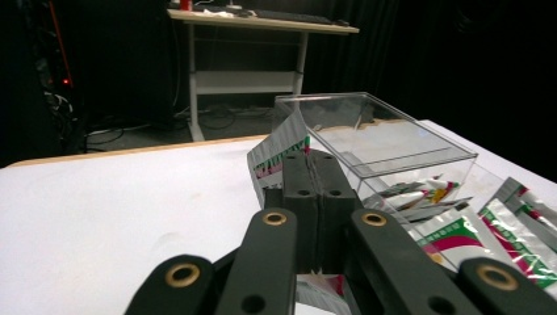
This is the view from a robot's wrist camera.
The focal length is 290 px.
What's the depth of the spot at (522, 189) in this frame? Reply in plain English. 254 mm or so.
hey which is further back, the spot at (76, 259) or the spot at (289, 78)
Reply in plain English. The spot at (289, 78), it's more distant.
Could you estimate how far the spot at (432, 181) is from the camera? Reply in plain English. Somewhere near 293 mm.
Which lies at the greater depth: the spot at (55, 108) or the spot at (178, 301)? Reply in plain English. The spot at (55, 108) is more distant.
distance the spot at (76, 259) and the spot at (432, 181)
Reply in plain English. Best guess: 356 mm.
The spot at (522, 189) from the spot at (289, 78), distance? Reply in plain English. About 1897 mm, straight-line.
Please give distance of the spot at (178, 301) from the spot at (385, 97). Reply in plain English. Just about 1677 mm.
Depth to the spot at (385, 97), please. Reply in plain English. Its depth is about 1571 mm.
